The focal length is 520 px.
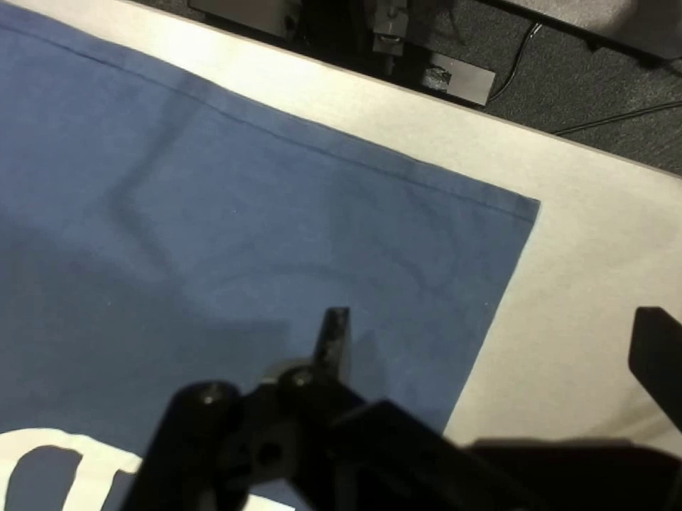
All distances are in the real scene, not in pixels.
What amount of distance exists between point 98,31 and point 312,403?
1.246 feet

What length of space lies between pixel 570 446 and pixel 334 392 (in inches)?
13.47

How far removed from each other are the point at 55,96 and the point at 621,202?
420 mm

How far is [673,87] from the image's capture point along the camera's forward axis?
3.342 feet

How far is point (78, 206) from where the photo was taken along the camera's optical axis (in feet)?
1.326

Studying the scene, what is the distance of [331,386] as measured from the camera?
0.369 feet

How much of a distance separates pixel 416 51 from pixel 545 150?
0.759 meters

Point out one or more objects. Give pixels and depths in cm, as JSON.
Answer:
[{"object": "shirt", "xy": [387, 235], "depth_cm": 38.6}]

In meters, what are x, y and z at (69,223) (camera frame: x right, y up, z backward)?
(-0.199, 0.024, -0.406)

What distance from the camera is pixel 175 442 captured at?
9.7 centimetres

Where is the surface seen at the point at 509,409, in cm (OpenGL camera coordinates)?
(13.1, -12.0, -39.3)

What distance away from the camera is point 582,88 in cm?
104.3

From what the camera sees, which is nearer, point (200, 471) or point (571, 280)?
point (200, 471)

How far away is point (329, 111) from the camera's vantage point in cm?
38.1

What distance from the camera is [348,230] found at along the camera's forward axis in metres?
0.388

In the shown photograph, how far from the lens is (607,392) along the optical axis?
385 mm

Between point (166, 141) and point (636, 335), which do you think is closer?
point (636, 335)

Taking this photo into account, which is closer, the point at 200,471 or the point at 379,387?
the point at 200,471
